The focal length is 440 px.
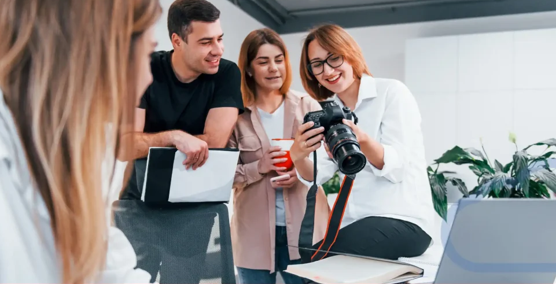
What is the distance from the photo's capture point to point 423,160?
1.41m

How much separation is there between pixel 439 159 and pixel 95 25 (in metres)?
1.17

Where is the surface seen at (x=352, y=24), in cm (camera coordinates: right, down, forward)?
(25, -39, 146)

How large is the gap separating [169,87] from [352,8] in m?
0.65

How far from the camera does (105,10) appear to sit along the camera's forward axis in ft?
3.37

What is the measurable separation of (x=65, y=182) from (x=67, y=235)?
115mm

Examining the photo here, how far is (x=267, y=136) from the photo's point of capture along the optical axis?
141cm

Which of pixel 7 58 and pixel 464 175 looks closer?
pixel 7 58

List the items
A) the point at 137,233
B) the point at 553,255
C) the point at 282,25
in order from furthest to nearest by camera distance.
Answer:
the point at 282,25
the point at 137,233
the point at 553,255

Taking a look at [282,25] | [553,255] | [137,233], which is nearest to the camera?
[553,255]

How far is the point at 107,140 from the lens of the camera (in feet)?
3.38

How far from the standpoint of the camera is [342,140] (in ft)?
3.60

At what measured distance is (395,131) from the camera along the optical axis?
1.36 meters

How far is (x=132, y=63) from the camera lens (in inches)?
42.8

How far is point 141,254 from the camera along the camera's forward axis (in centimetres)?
118

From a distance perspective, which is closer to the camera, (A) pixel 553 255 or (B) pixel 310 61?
(A) pixel 553 255

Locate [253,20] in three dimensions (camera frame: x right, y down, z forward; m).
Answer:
(-0.08, -0.39, 1.41)

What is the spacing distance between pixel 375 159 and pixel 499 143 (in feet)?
1.84

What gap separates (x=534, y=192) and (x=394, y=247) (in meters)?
0.53

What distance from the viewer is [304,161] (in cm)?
135

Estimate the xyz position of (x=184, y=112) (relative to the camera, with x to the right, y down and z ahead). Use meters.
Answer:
(-0.28, -0.09, 1.31)

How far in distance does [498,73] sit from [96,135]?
1331 millimetres
